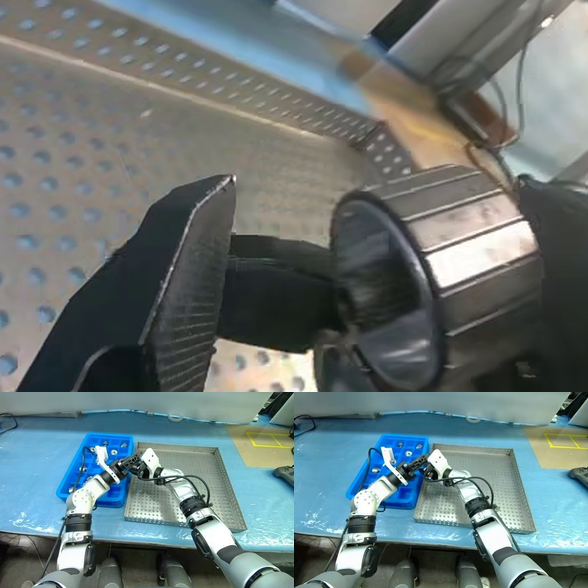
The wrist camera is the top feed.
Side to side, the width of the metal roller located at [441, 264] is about 3.9 centimeters.
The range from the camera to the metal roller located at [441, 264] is 8.5 centimeters.
